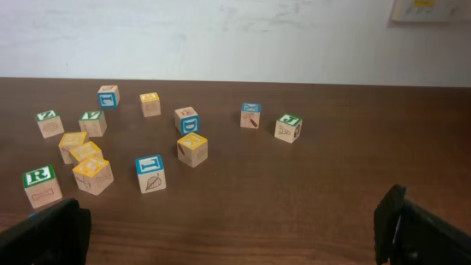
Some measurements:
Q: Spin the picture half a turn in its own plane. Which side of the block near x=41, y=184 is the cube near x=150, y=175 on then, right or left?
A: Left
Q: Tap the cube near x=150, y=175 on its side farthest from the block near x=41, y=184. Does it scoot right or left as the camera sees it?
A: Left
